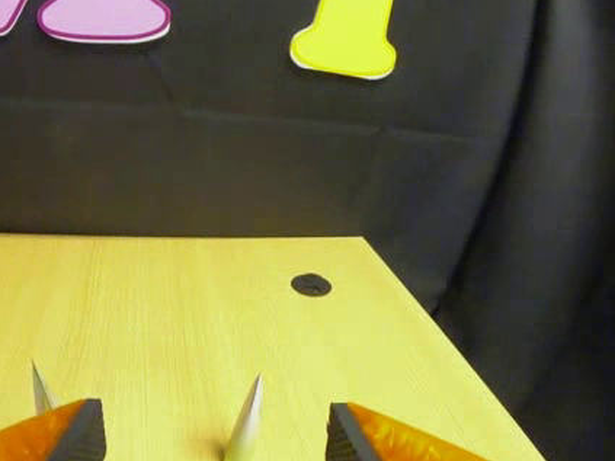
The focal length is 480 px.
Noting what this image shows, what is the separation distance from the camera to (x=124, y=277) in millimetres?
552

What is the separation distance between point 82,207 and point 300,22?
15.70 inches

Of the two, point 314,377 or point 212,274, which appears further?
point 212,274

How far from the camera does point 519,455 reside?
1.282 feet

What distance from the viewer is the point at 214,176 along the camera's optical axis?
0.610 meters

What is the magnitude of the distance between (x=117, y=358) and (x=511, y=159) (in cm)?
69.2

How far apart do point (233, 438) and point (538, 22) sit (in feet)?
2.642

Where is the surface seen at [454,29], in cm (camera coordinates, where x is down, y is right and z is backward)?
(-32.1, 22.9, -60.3)

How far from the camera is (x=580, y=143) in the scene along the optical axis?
0.644 metres

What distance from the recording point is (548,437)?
685 millimetres

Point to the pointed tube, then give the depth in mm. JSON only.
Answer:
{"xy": [243, 426], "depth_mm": 314}

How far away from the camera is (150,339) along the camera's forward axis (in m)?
0.466

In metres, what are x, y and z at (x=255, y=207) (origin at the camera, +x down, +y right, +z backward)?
(-0.037, -0.074, -0.662)

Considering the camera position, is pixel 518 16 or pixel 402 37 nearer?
pixel 402 37

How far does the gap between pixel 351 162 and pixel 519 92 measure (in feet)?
1.133

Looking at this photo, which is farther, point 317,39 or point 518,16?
point 518,16

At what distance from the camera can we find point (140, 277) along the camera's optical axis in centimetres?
55.9

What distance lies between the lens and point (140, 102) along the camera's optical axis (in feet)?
1.659
